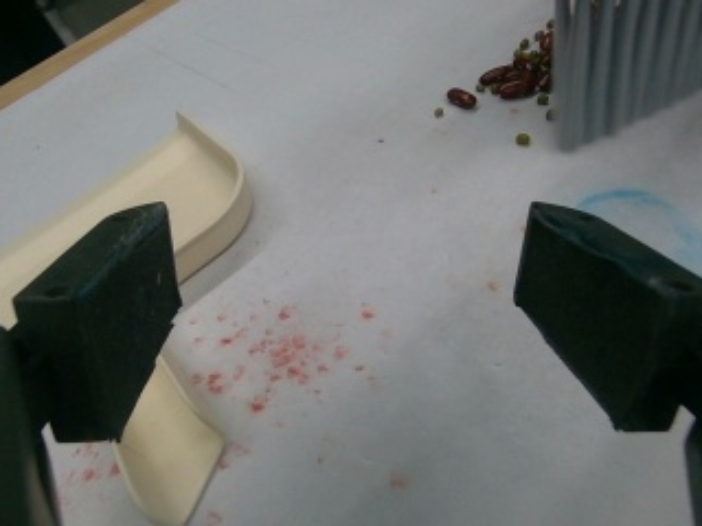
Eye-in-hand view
depth at the spot at pixel (x=360, y=211): 209 mm
the spot at pixel (x=420, y=443) camera range: 147 mm
camera range to the spot at pixel (x=435, y=84): 252 mm
the spot at pixel (x=437, y=248) depth value: 189 mm
